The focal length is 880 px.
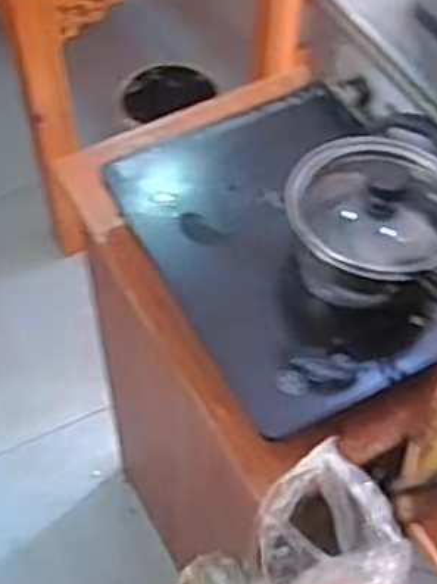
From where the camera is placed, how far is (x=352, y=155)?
2.678ft

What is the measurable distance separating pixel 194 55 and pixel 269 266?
4.056 feet

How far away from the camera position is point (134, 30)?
1963 mm

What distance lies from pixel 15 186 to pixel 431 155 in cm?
118.4

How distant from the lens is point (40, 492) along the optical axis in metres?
1.552

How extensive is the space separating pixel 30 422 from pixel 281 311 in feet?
2.838

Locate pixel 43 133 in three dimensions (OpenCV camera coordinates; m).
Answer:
(-0.302, -0.274, 1.518)

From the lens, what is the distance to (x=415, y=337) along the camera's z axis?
2.610 feet

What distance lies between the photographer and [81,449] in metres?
1.580

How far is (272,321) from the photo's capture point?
35.08 inches

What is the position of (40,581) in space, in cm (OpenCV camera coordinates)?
(-29.8, 48.5, 145.9)

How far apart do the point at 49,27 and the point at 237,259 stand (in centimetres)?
66.9

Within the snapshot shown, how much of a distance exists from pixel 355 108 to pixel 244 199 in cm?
16.1

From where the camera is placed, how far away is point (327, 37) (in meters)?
0.961

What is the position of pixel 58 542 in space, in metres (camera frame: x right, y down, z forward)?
(-0.272, 0.424, 1.480)

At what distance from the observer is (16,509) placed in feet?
5.054

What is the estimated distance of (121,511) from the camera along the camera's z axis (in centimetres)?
152.0
